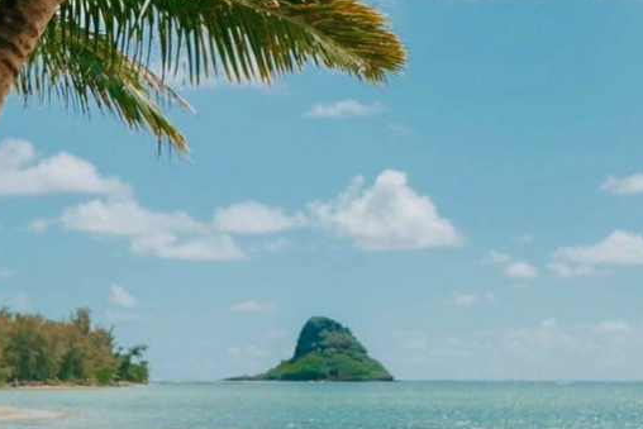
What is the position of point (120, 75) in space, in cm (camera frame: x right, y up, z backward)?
(-160, 111, -904)

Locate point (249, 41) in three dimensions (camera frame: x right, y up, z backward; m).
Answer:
(-0.47, 1.15, -7.49)

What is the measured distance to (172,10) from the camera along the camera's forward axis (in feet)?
23.9

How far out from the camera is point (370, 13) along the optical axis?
763 cm

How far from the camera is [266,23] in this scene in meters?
7.37

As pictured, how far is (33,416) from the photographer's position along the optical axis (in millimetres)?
53859

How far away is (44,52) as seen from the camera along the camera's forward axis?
834 centimetres

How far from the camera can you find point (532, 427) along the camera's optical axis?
58.5 meters

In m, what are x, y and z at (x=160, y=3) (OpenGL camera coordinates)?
(-1.04, 1.36, -7.25)

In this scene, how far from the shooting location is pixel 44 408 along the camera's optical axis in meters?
67.2

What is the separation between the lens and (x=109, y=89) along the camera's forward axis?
9026 millimetres

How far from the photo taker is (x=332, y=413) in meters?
77.7
